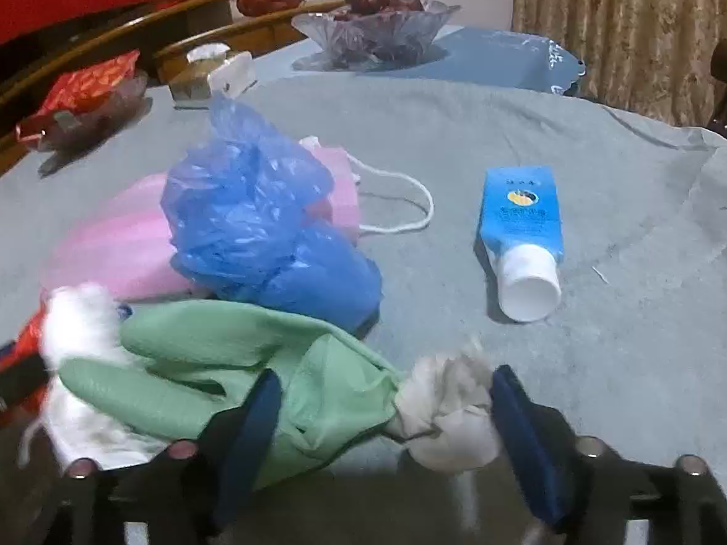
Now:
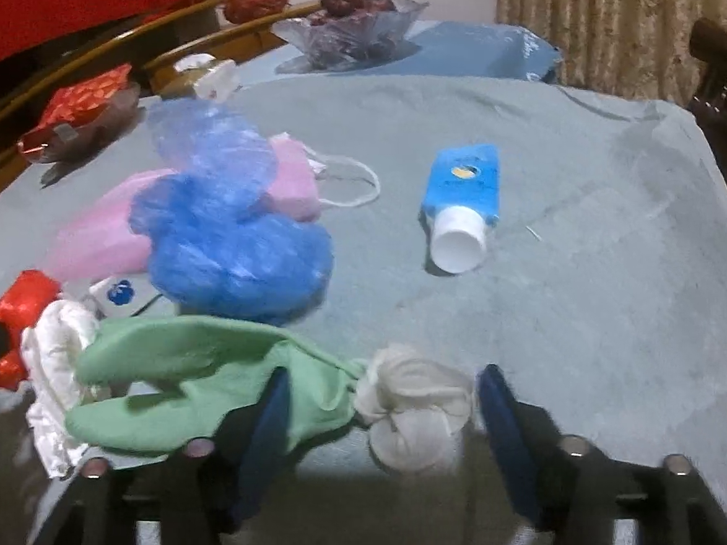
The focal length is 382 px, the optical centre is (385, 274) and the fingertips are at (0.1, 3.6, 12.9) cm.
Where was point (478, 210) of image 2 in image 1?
[548, 248]
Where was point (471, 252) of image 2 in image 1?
[545, 301]
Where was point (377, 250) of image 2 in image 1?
[432, 287]
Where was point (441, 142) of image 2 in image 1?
[486, 160]
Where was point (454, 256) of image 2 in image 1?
[526, 304]
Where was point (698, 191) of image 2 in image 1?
out of view
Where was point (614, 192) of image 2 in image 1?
[673, 230]
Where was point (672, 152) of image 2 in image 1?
[725, 188]
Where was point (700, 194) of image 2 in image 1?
out of view
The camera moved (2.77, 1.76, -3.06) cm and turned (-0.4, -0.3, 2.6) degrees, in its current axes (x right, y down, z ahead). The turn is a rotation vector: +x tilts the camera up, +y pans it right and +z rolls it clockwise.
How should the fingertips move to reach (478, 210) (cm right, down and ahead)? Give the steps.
In image 1: (548, 248)
Lens distortion: too large to triangulate
Estimated depth ≈ 21.3 cm
Right of the camera ≈ 5.4 cm
Down from the camera ≈ -3.7 cm
From the fingertips = (right, down, depth) − fingertips = (5.4, -3.7, 21.3) − (0.1, 3.6, 12.9) = (5.3, -7.3, 8.4) cm
Between the fingers? no
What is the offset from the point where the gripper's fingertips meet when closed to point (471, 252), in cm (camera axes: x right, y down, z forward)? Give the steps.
In image 1: (545, 301)
Lens distortion: too large to triangulate
Estimated depth ≈ 18.6 cm
Right of the camera = (x − centre x) × depth ÷ focal length = (471 − 385) × 18.6 ÷ 382 = 4.2 cm
Down from the camera = (y − centre y) × depth ÷ focal length = (252 − 274) × 18.6 ÷ 382 = -1.1 cm
From the fingertips = (right, down, depth) − fingertips = (4.2, -1.1, 18.6) − (0.1, 3.6, 12.9) = (4.1, -4.7, 5.7) cm
Between the fingers? no
